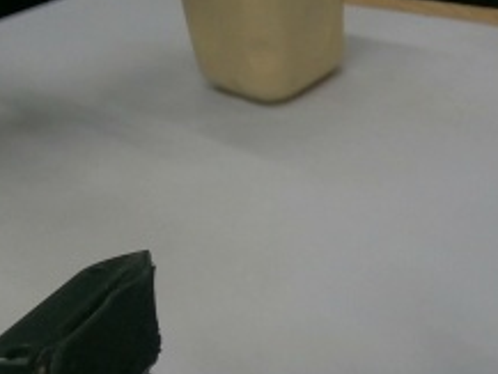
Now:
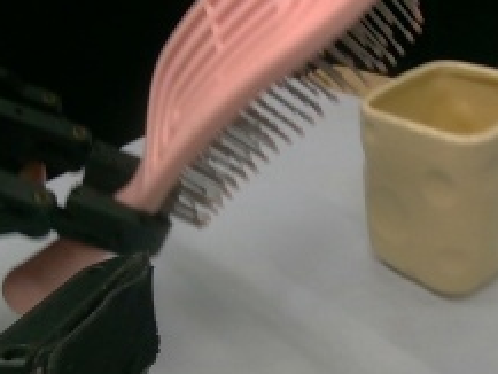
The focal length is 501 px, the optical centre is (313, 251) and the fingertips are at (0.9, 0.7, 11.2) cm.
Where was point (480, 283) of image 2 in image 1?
[297, 90]
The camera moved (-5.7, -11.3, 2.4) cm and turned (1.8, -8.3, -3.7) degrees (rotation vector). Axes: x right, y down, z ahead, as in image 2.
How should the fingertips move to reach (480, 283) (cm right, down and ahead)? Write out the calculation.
Same point in image 1: (297, 90)
Lens distortion: small
Without the rotation = (297, 90) rotated by (-1.8, 8.3, 3.7) degrees = (380, 108)
Shift in y = 108 - 283 = -175 px
Pixels from centre = 108 - 251 = -143 px
Depth = (focal length * move down - pixels from centre * move ahead) / shift = (501 * (-11.3) - (-143) * 2.4) / (-175) = (-5661.3 - (-343.2)) / (-175) = -5318.1 / (-175) = 30.4 cm
Right of the camera = (x - centre x) * depth / focal length = (480 - 313) * 30.4 / 501 = 10.1 cm
Down from the camera = (y - centre y) * depth / focal length = (283 - 251) * 30.4 / 501 = 1.9 cm
From the fingertips = (right, down, depth) - fingertips = (10.1, 1.9, 30.4) - (0.9, 0.7, 11.2) = (9.2, 1.2, 19.2) cm
Between the fingers? no
